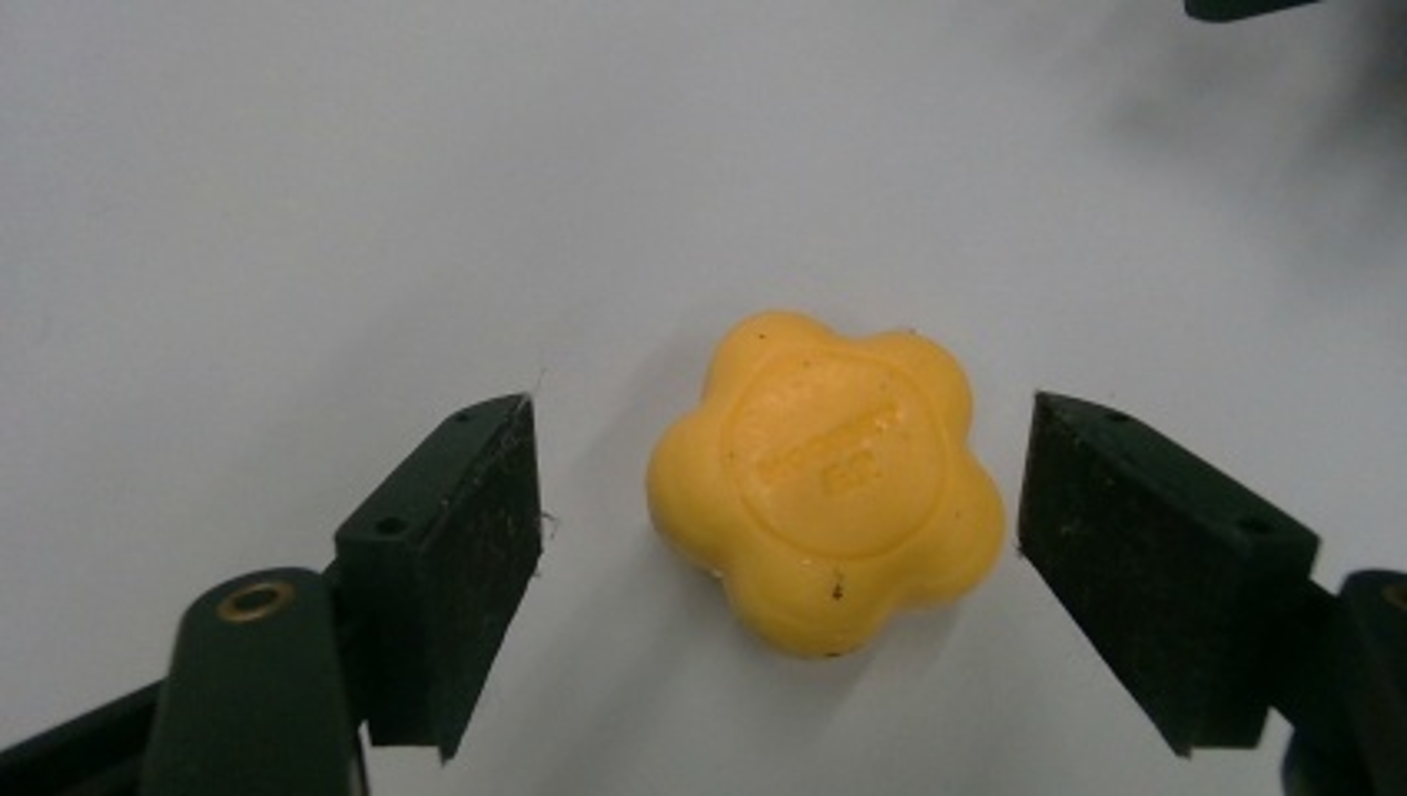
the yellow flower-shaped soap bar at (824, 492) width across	5.8cm
